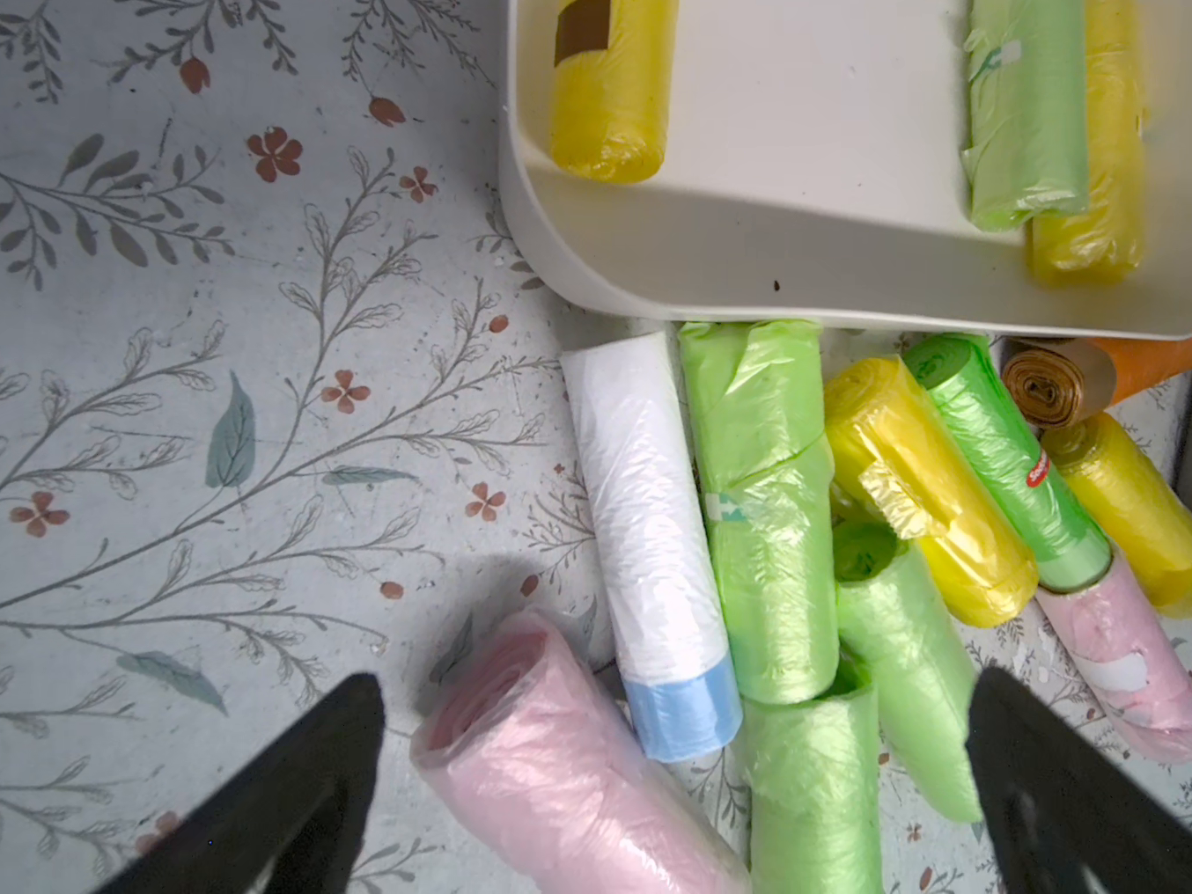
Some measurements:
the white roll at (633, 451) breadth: 3.9 cm
